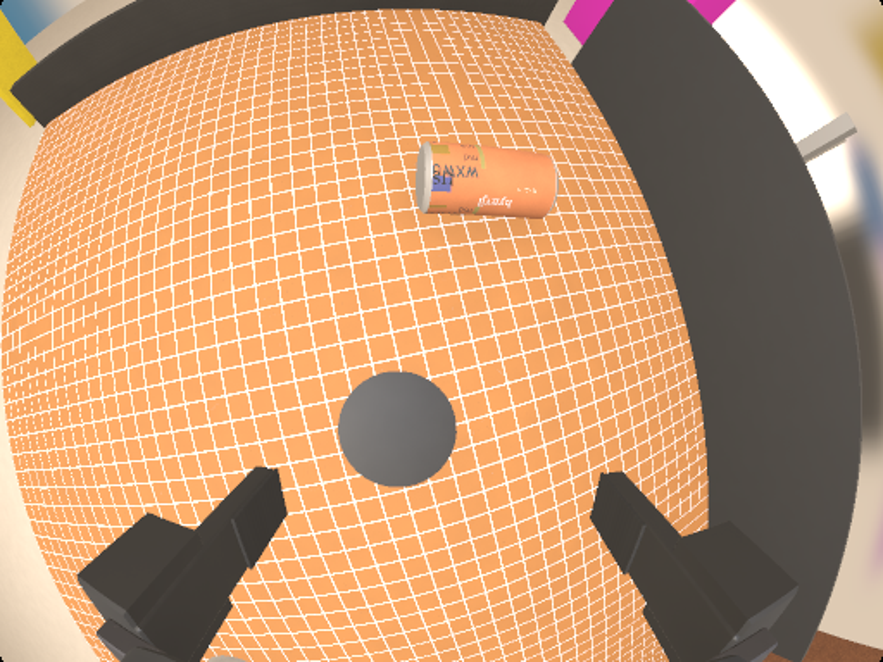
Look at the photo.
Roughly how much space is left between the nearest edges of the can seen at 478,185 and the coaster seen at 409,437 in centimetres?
14
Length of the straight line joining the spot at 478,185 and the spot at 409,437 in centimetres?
22
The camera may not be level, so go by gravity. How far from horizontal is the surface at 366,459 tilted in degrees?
0
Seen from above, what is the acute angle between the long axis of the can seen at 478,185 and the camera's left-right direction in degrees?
5
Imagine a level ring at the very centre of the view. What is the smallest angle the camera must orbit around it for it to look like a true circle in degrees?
14
